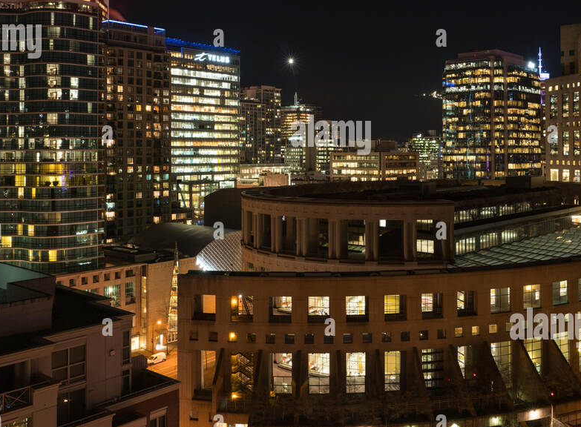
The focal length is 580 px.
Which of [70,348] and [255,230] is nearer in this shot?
[70,348]

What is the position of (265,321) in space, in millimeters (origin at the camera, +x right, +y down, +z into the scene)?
(-1630, 7211, 39717)

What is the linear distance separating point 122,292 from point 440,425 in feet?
183

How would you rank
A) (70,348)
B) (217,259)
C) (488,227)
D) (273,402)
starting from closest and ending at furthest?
1. (70,348)
2. (273,402)
3. (488,227)
4. (217,259)

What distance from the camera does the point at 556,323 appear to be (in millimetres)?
42564

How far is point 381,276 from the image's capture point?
39468mm

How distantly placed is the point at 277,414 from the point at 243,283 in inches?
338

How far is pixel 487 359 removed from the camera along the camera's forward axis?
134ft

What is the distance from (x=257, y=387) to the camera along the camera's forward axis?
39415mm

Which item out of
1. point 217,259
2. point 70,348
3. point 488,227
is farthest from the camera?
point 217,259

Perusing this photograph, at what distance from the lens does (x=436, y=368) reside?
135 ft

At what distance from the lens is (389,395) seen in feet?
126

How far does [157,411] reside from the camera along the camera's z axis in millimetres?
28562

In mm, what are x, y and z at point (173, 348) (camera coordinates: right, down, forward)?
(-15928, 18451, 82277)

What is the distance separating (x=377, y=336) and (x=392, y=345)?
52.4 inches

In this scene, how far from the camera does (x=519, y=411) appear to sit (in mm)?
37745

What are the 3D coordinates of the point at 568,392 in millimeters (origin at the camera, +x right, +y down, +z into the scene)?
(19750, 12685, 40684)

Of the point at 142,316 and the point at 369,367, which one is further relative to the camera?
the point at 142,316

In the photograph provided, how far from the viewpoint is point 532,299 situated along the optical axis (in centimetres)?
4182

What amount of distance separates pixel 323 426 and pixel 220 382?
7.85 meters

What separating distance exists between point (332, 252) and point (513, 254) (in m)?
16.5

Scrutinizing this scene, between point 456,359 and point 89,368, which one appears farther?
point 456,359

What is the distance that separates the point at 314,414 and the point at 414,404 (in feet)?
20.8
